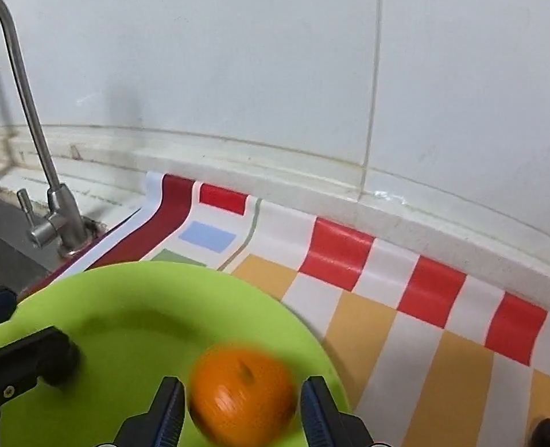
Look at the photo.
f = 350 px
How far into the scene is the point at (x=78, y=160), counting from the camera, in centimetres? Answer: 35.4
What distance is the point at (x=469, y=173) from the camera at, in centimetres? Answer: 19.4
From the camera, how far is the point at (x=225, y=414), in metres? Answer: 0.091
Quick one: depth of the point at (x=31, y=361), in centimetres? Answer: 11.4
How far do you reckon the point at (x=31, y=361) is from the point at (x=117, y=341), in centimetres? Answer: 6.5
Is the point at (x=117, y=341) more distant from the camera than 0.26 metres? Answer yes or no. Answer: No.
